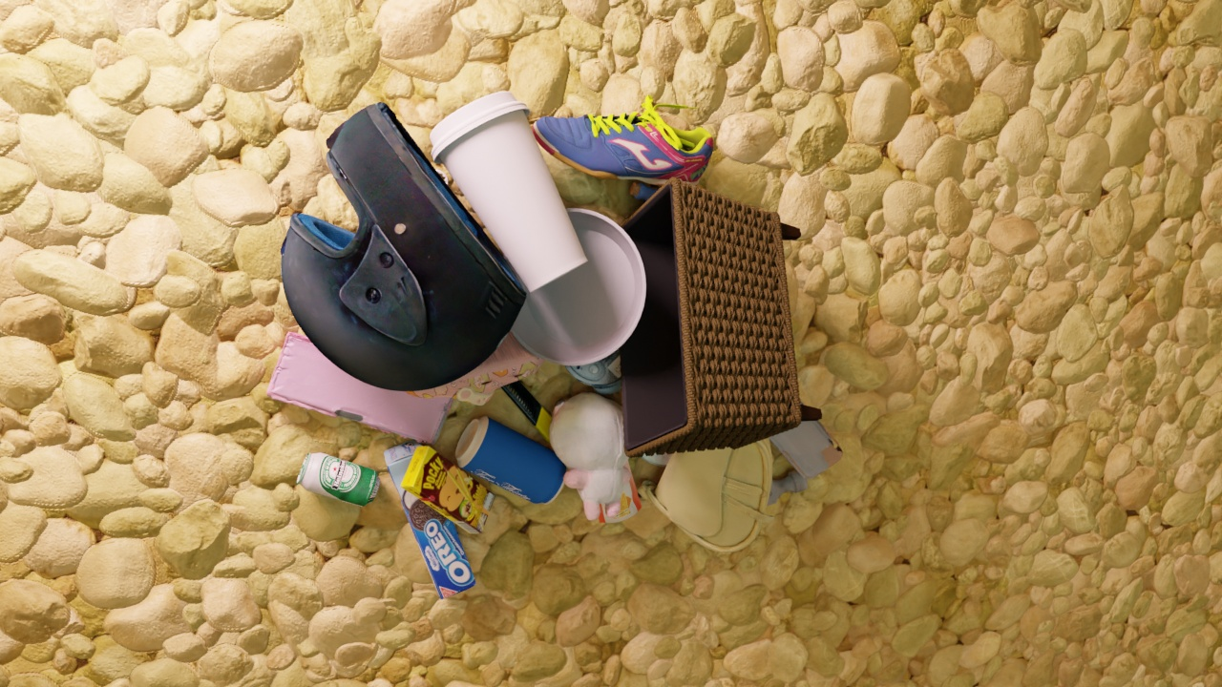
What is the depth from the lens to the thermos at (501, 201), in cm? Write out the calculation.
Edges: (466, 104), (559, 277)
Real span parallel to the image plane ≈ 24.0 cm
Apparent span = √((559 - 466)² + (277 - 104)²) = 196 px
Focal length ≈ 880 px
Depth = focal length × real span / apparent span = 880 × 24.0 / 196 = 107.8 cm
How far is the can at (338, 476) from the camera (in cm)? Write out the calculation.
Edges: (301, 468), (378, 491)
Real span parallel to the image plane ≈ 10.9 cm
Apparent span = √((378 - 301)² + (491 - 468)²) = 80 px
Depth = focal length × real span / apparent span = 880 × 10.9 / 80 = 119.9 cm
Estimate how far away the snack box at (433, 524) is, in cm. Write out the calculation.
Edges: (400, 444), (460, 593)
Real span parallel to the image plane ≈ 22.5 cm
Apparent span = √((460 - 400)² + (593 - 444)²) = 161 px
Depth = focal length × real span / apparent span = 880 × 22.5 / 161 = 123.0 cm
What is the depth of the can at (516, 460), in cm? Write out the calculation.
Edges: (460, 435), (562, 486)
Real span parallel to the image plane ≈ 15.9 cm
Apparent span = √((562 - 460)² + (486 - 435)²) = 114 px
Depth = focal length × real span / apparent span = 880 × 15.9 / 114 = 122.7 cm
